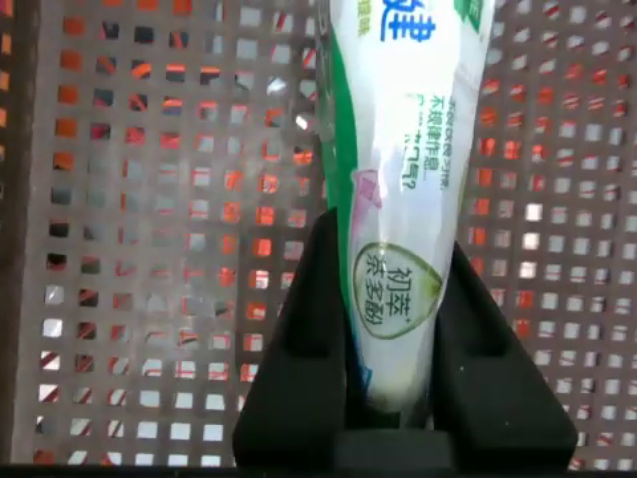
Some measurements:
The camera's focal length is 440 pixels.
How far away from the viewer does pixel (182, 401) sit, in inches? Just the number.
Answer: 6.1
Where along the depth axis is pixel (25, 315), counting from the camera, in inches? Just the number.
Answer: 5.8
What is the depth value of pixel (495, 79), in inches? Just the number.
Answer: 6.0
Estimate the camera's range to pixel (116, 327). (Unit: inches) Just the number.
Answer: 6.0
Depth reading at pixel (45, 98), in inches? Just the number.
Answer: 5.7
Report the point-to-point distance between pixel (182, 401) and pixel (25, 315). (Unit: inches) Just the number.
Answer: 2.3
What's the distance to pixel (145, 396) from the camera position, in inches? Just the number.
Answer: 6.1
